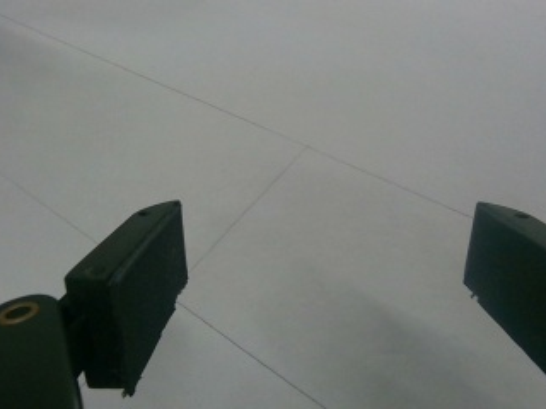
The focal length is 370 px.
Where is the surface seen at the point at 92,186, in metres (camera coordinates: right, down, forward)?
(-0.080, -0.008, 0.169)

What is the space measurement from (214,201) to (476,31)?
22.0 centimetres

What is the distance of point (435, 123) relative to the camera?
186 mm

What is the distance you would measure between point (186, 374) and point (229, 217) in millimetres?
61

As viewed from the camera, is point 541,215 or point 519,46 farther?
point 519,46

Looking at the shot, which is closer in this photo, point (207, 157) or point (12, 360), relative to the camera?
point (12, 360)

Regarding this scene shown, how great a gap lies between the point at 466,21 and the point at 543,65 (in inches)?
2.61

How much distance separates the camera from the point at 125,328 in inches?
2.58

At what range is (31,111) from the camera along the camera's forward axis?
20.6 cm

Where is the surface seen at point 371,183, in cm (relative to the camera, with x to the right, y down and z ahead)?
(4.4, -0.9, 16.2)

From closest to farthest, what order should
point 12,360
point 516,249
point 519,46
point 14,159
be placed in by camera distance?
point 12,360 < point 516,249 < point 14,159 < point 519,46

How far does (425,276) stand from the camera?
132 mm

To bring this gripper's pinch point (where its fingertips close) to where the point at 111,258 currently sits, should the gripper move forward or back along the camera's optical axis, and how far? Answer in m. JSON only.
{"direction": "back", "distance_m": 0.044}

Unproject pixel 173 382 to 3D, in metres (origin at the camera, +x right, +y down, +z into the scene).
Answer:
(-0.030, 0.054, 0.114)

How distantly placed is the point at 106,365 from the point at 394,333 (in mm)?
89

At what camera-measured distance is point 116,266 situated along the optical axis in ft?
0.212

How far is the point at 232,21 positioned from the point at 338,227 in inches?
7.52

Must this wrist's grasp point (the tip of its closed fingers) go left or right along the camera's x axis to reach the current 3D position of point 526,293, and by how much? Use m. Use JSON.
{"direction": "right", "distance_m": 0.037}

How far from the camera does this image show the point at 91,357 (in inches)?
2.60

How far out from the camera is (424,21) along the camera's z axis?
0.840 ft

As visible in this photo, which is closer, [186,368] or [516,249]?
[516,249]

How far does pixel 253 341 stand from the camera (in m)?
0.121

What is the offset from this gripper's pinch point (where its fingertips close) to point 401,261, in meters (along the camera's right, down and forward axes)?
(0.034, 0.015, 0.025)

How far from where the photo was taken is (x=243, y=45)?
24.3 centimetres

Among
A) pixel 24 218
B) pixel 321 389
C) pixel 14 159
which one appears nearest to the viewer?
pixel 321 389

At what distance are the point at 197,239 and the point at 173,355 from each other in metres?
0.044

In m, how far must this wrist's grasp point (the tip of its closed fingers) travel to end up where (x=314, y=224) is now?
0.038
